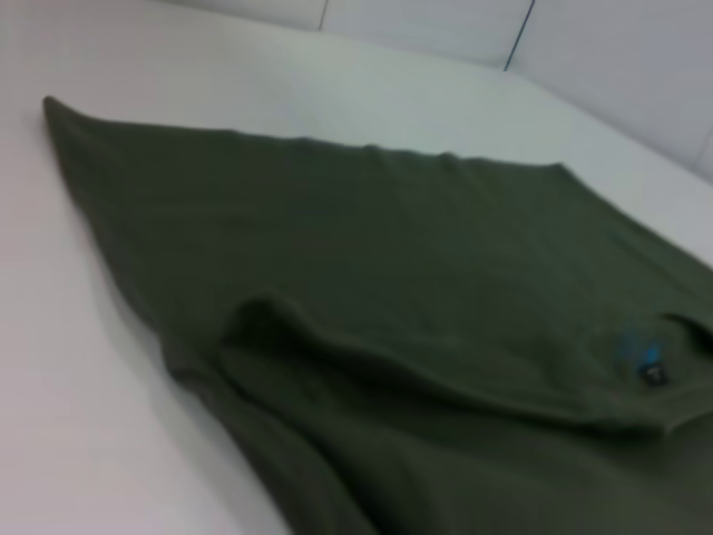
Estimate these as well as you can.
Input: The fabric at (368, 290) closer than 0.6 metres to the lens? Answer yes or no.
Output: Yes.
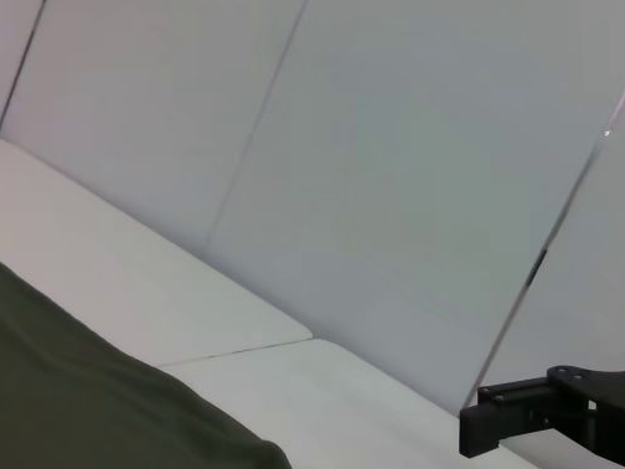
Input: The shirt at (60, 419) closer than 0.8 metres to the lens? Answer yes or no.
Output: Yes.
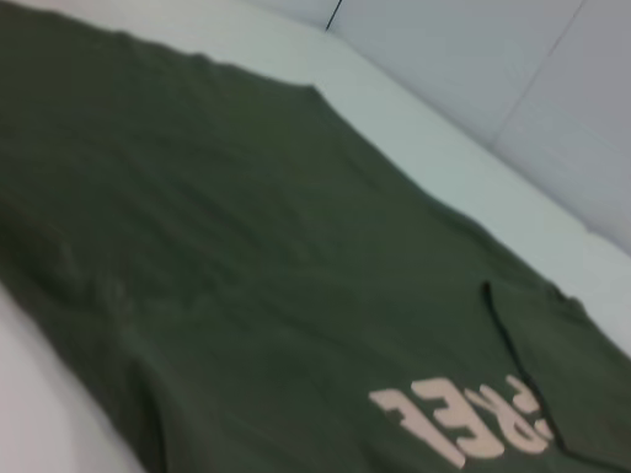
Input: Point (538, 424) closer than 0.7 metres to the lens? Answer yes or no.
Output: Yes.
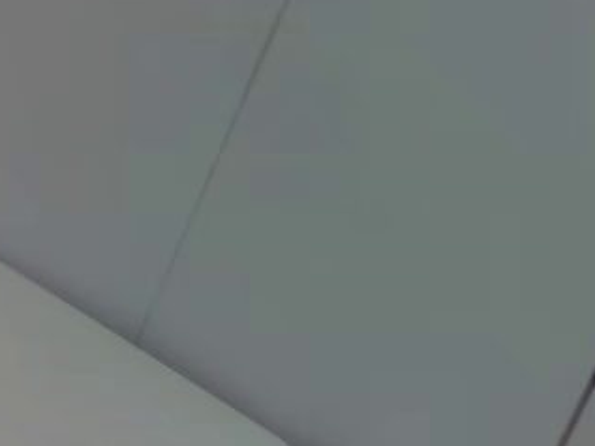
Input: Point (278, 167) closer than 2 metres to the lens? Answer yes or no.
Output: Yes.
